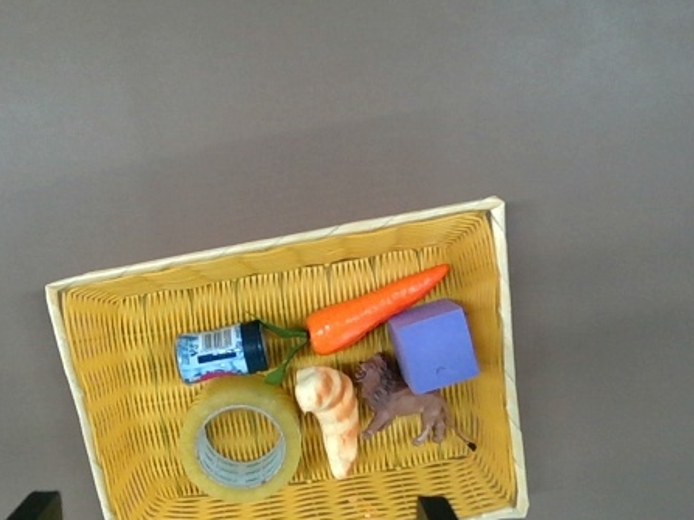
### Is the list [the tape, the purple block at pixel (430, 336)] already sorted by image x from largest to smallest, with x growing rightward?
no

### Reading across the image the way English is read, which one comes earlier, the tape or the orange carrot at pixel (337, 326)?
the tape

### Would the purple block at pixel (430, 336) have a bigger row number than the tape in an image array where row 0 is the top?
no

### Held at the same distance in front of a wrist camera, which would block more of the view, the yellow tray at pixel (120, 318) or the small bottle at pixel (230, 350)?
the yellow tray

### If this photo were flipped top to bottom, which half would the small bottle at pixel (230, 350) appear in, left or right?
left

### Suppose the planner mirrors the frame horizontally. Which side, left or right, holds the yellow tray at pixel (120, 318)?
right

